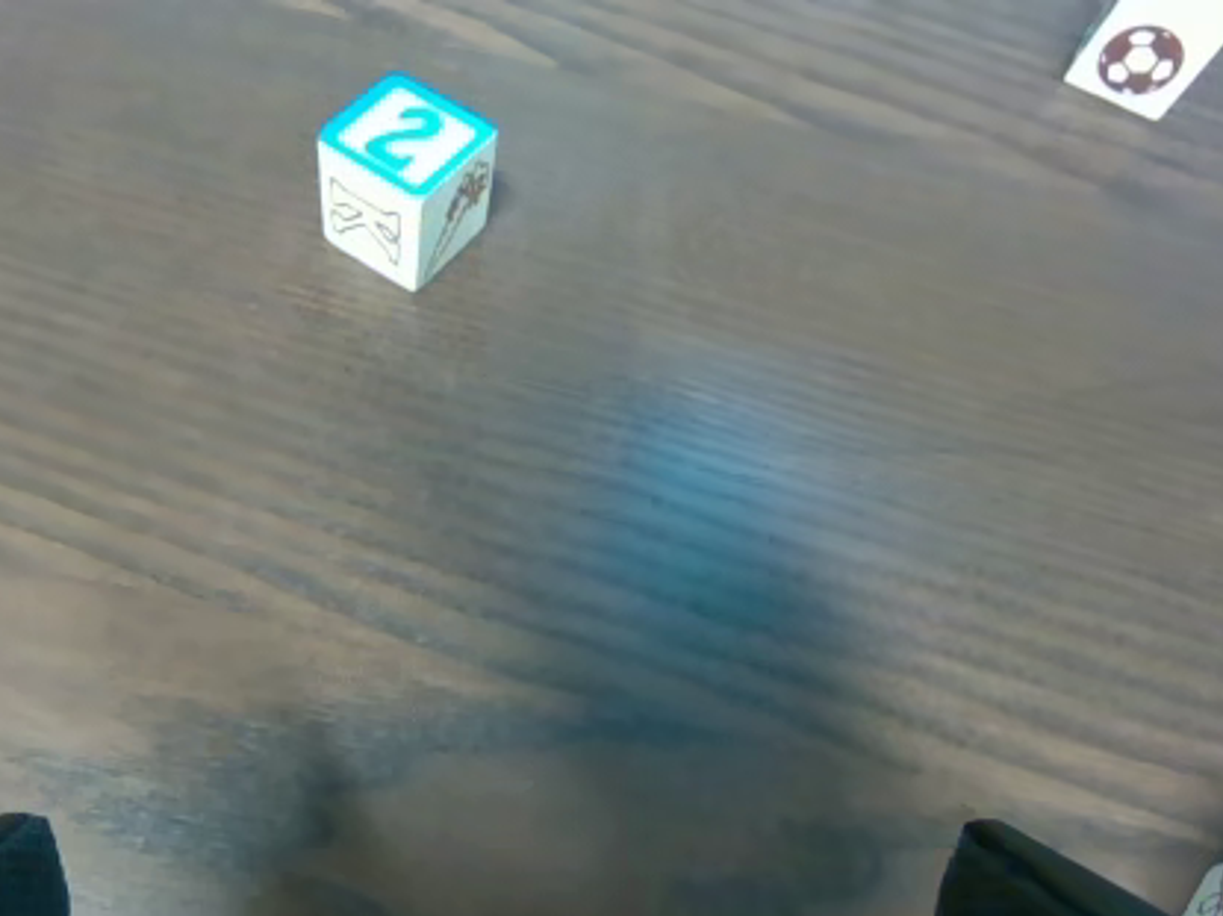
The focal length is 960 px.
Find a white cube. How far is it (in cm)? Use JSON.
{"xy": [405, 148], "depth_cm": 20.6}
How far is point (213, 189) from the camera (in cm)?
23.7
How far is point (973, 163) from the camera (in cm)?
27.0
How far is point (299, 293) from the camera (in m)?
0.225
